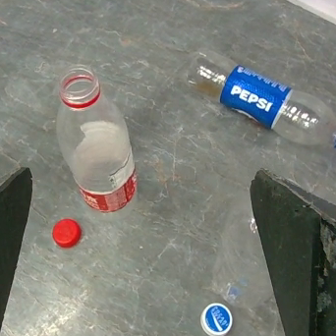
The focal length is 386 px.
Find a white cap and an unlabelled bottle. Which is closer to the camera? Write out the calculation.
White cap: pixel (216, 319), depth ≈ 37.9 cm
Unlabelled bottle: pixel (242, 253), depth ≈ 42.9 cm
Compare the depths: 37.9 < 42.9
Answer: white cap
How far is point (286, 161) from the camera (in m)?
0.49
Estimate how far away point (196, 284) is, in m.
0.41
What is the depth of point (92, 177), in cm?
35.5
